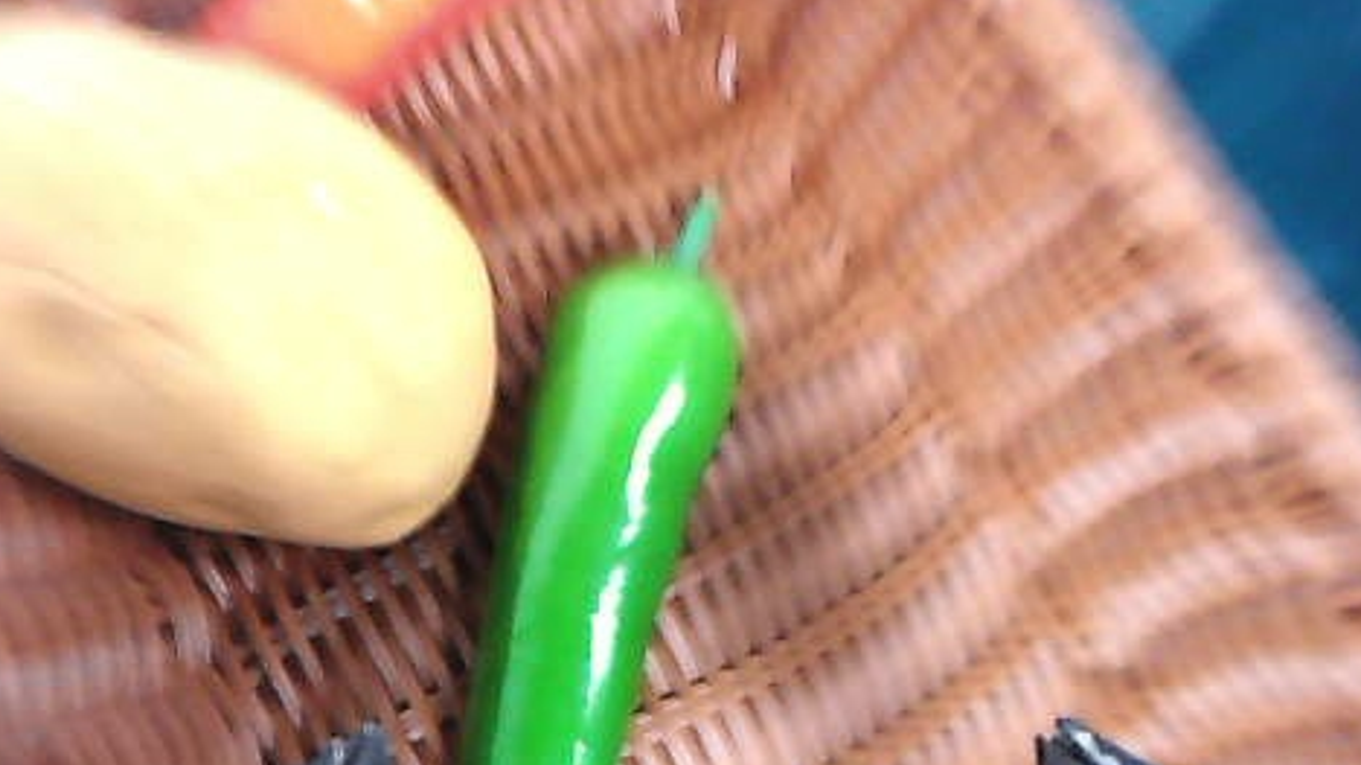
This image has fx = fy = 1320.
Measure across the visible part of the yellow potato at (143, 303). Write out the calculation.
Actual size ≈ 6.9 cm
Endpoints: (75, 486), (238, 53)
Size in pixels = √((238 − 75)² + (486 − 53)²) = 463 px
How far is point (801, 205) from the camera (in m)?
0.259
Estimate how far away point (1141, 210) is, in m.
0.206
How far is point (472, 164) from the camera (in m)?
0.254
